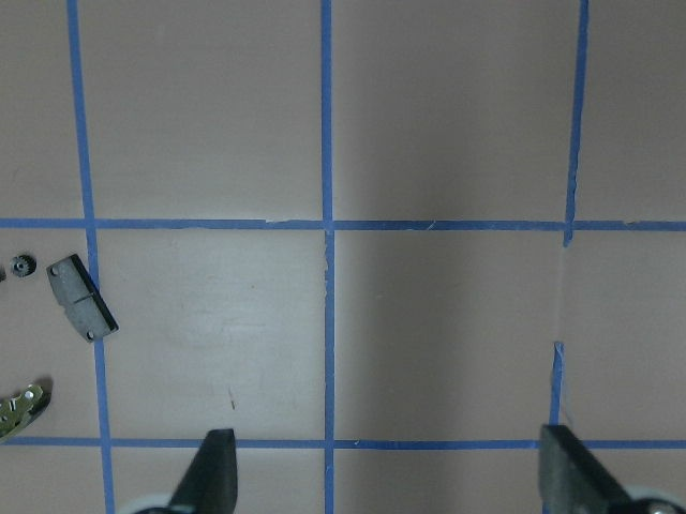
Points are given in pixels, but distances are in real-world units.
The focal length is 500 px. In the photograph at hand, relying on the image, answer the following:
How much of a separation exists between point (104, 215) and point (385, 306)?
0.297 m

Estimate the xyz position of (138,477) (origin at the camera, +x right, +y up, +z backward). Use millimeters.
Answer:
(-225, -237, -540)

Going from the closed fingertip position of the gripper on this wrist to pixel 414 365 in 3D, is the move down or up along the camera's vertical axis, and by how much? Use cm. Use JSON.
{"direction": "down", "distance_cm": 5.5}

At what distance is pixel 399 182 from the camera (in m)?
0.494

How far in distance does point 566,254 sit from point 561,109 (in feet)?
0.471

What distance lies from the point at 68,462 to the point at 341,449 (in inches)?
11.67

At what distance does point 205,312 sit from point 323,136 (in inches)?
8.47

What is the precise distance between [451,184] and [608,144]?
0.159 metres

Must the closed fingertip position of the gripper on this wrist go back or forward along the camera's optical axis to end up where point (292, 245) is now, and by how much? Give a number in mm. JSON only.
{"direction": "forward", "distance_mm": 343}

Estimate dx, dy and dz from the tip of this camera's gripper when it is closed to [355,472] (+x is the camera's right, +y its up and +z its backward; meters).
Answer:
(-0.002, -0.175, -0.380)

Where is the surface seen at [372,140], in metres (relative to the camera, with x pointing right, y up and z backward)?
(0.026, 0.116, -0.488)

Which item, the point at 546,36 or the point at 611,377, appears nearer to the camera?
the point at 546,36

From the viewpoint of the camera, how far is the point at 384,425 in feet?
1.748

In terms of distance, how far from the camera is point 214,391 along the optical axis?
0.526 meters

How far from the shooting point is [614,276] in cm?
51.0

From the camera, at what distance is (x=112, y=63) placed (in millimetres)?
475

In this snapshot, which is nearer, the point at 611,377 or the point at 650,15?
the point at 650,15

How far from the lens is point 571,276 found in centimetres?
51.0

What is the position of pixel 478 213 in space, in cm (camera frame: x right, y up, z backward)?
(13.3, 4.6, -49.9)

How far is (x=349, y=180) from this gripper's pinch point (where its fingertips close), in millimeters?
360

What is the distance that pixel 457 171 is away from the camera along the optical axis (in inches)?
19.40

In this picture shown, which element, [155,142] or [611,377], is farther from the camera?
[611,377]

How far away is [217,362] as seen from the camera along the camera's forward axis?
521 millimetres

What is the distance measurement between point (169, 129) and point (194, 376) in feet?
0.832

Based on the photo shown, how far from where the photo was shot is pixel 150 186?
49.3 cm
